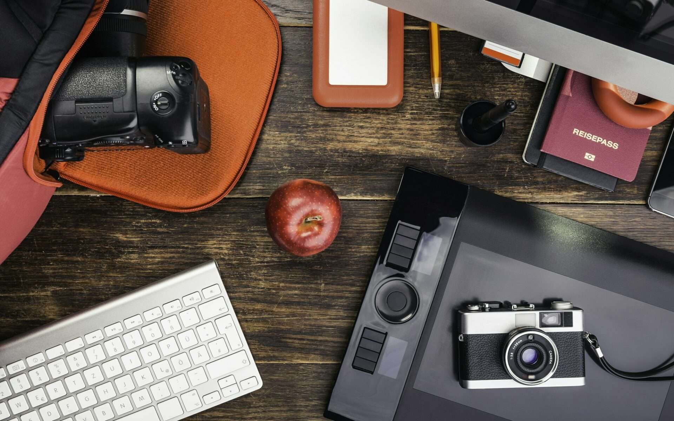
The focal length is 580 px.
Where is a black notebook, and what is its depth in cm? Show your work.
Location: (540, 136)
Edge pixels: (550, 71), (577, 180)
Size in the image = sqrt((577 - 550)^2 + (180 - 71)^2) = 112 px
Real size: about 11.3 cm
Distance from the camera = focal length * real size / size in the image = 580 * 11.3 / 112 = 58.5 cm
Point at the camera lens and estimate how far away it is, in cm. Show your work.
Location: (530, 355)
Edge pixels: (515, 329), (544, 381)
Size in the image = sqrt((544 - 515)^2 + (381 - 329)^2) = 60 px
Real size: about 5.7 cm
Distance from the camera = focal length * real size / size in the image = 580 * 5.7 / 60 = 55.1 cm
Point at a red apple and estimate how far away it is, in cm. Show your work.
Location: (303, 216)
Edge pixels: (296, 254), (311, 180)
Size in the image = sqrt((311 - 296)^2 + (254 - 180)^2) = 76 px
Real size: about 7.1 cm
Distance from the camera = focal length * real size / size in the image = 580 * 7.1 / 76 = 54.2 cm
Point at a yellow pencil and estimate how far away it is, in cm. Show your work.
Location: (435, 59)
Edge pixels: (433, 22), (437, 98)
Size in the image = sqrt((437 - 433)^2 + (98 - 22)^2) = 76 px
Real size: about 7.6 cm
Distance from the camera = focal length * real size / size in the image = 580 * 7.6 / 76 = 58.0 cm
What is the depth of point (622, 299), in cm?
58.0
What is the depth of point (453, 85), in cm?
59.4
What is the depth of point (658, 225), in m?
0.594
